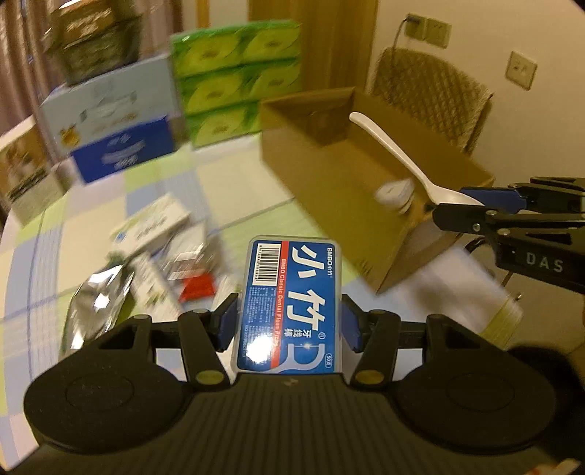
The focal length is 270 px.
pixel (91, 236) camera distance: 37.6 cm
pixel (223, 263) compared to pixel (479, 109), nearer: pixel (223, 263)
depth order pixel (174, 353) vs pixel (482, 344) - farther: pixel (174, 353)
